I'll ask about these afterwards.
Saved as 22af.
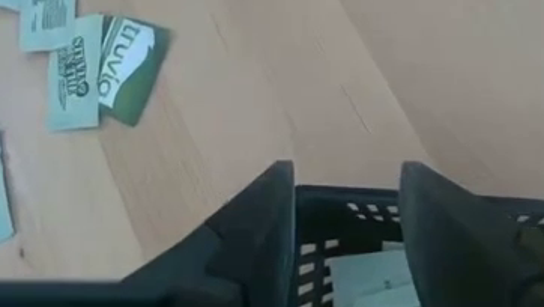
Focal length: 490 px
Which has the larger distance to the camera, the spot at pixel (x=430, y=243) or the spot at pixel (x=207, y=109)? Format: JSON {"estimate": "spot at pixel (x=207, y=109)"}
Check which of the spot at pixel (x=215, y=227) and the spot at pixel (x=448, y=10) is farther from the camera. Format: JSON {"estimate": "spot at pixel (x=448, y=10)"}
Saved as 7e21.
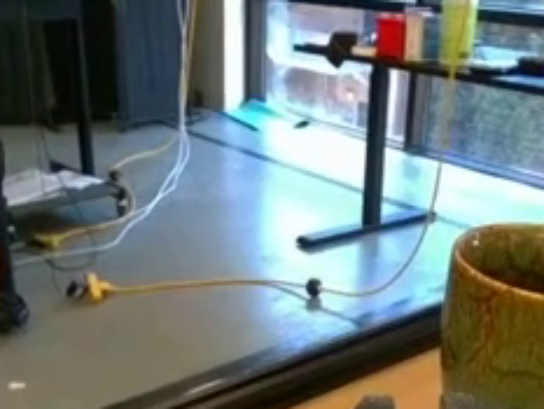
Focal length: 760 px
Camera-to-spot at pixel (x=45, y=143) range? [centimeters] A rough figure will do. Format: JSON {"estimate_cm": 383}
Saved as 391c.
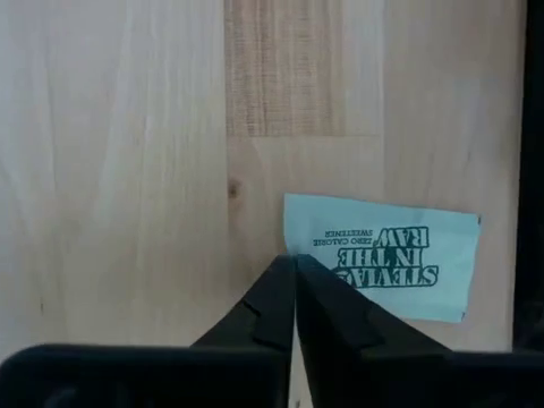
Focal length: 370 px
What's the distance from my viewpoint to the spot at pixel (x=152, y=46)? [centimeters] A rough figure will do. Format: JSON {"estimate_cm": 9}
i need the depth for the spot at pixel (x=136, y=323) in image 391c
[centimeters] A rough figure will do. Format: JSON {"estimate_cm": 10}
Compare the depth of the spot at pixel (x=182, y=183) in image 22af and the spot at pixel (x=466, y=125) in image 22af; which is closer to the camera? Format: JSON {"estimate": "spot at pixel (x=466, y=125) in image 22af"}
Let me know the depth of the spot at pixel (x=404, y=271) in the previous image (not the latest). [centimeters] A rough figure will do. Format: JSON {"estimate_cm": 307}
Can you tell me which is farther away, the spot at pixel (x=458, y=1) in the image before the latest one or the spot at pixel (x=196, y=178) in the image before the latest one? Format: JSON {"estimate": "spot at pixel (x=196, y=178) in the image before the latest one"}
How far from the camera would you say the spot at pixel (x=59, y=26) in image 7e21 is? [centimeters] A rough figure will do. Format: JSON {"estimate_cm": 372}
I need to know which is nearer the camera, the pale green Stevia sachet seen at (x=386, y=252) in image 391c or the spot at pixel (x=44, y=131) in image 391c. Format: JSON {"estimate": "spot at pixel (x=44, y=131) in image 391c"}
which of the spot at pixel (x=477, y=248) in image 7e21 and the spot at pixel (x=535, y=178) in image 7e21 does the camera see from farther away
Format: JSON {"estimate": "spot at pixel (x=535, y=178) in image 7e21"}
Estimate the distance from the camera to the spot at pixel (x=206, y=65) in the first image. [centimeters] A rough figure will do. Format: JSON {"estimate_cm": 24}
